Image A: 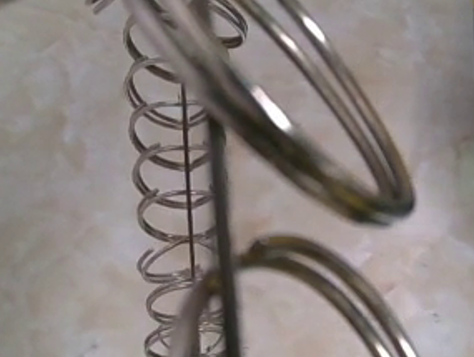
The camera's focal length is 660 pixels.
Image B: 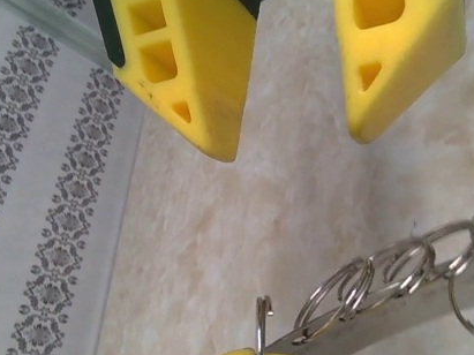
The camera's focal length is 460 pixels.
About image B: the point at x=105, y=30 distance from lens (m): 0.13
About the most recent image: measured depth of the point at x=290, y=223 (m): 0.44
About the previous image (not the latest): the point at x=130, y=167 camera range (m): 0.41
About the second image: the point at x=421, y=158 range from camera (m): 0.36
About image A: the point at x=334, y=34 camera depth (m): 0.54
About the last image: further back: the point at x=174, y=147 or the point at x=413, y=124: point at x=174, y=147
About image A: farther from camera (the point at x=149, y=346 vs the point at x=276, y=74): point at x=276, y=74
